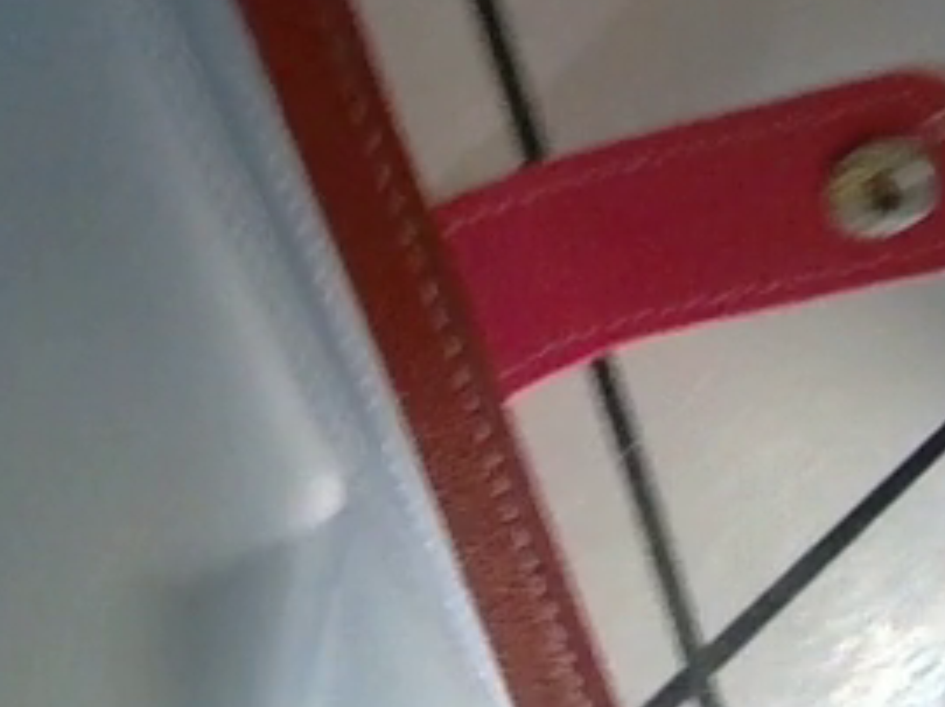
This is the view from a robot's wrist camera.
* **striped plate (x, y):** Not in view.
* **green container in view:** No.
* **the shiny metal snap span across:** 1.1 cm.
